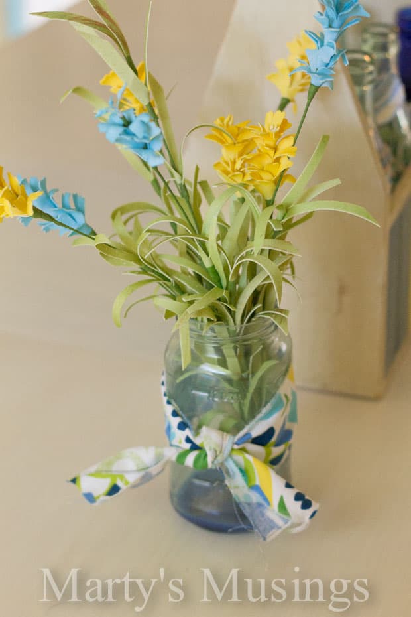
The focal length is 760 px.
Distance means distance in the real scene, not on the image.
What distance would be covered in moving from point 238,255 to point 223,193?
45 millimetres

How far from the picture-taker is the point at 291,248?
1.76 ft

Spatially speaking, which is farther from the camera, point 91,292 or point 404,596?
point 91,292

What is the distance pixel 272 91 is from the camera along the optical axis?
0.73m

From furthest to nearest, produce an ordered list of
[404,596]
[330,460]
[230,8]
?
1. [230,8]
2. [330,460]
3. [404,596]

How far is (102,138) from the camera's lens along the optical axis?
2.97 ft

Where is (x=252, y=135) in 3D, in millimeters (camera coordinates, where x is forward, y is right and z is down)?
(516, 32, -118)

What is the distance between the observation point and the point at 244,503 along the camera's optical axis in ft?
1.98

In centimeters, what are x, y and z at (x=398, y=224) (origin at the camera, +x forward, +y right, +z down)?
(82, 21, -9)

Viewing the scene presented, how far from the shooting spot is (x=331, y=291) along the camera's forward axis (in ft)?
2.58

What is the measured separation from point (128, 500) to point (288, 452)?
15 cm

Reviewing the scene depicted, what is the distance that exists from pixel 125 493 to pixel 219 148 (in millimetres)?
343

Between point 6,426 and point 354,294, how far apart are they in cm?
38

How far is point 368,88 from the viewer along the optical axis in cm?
83

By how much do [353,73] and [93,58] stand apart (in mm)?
306

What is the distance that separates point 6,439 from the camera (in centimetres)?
75

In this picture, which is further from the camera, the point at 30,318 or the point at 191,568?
the point at 30,318

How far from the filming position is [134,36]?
0.89m

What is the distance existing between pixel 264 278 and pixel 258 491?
169mm

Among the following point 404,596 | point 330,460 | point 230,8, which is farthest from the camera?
point 230,8

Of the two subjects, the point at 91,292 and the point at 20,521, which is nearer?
the point at 20,521

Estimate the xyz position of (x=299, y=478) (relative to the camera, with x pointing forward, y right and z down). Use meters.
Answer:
(0.69, 0.09, 0.15)

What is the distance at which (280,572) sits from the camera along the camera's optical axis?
1.94 ft
